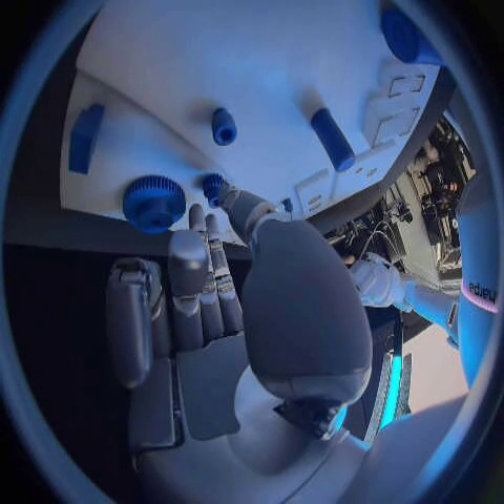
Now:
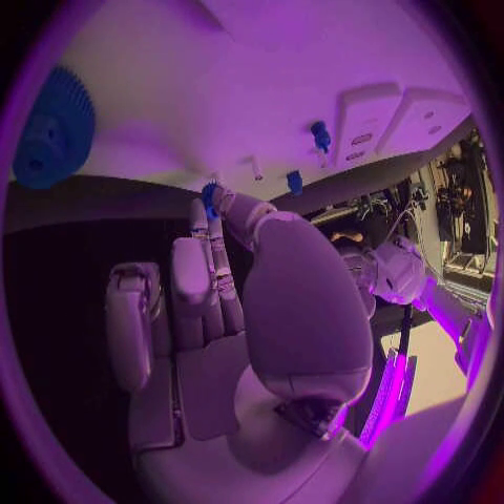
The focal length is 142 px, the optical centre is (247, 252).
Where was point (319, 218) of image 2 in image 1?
hidden
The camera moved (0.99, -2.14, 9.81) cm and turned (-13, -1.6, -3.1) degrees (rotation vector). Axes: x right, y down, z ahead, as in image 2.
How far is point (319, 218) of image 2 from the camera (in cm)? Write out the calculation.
Same point in image 1: hidden, so can't triangulate
Estimated depth ~ 144.9 cm
